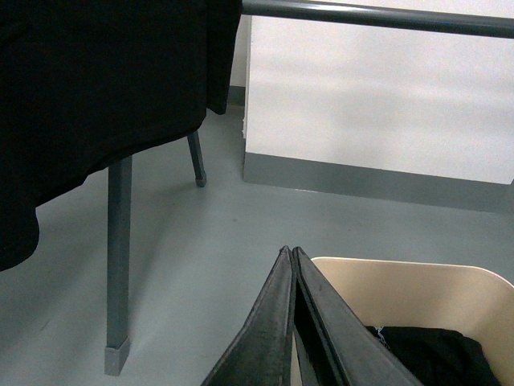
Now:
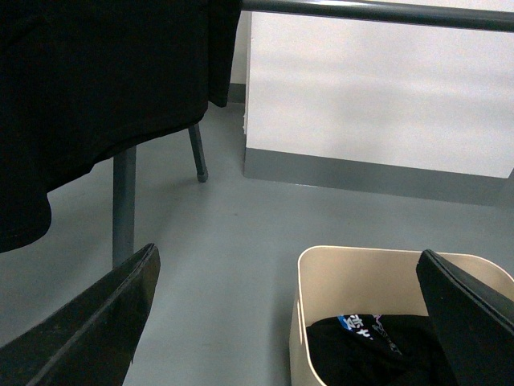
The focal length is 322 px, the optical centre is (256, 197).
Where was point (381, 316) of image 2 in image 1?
[383, 328]
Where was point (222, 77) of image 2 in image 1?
[221, 84]
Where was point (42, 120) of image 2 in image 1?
[31, 131]
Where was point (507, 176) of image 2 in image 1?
[509, 182]
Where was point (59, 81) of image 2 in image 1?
[48, 90]
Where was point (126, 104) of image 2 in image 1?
[121, 113]
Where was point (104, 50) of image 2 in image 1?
[97, 57]
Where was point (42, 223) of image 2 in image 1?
[29, 241]
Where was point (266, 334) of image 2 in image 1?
hidden
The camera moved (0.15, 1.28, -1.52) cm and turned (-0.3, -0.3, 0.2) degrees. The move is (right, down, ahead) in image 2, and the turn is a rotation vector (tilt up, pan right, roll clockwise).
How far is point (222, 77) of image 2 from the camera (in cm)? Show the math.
Match in image 1: (221, 84)
Lens distortion: small
With the camera's turn undone = (221, 84) rotated by (0.3, 0.3, -0.2) degrees = (222, 82)
Shift in y = 82 − 77 = 5 px, too small to triangulate
Depth ≈ 50.7 cm
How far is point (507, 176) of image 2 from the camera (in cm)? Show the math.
Match in image 1: (509, 182)
Lens distortion: small
With the camera's turn undone = (509, 182) rotated by (0.3, 0.3, -0.2) degrees = (512, 179)
Shift in x = 512 − 507 = 5 px, too small to triangulate
Depth ≈ 114.8 cm
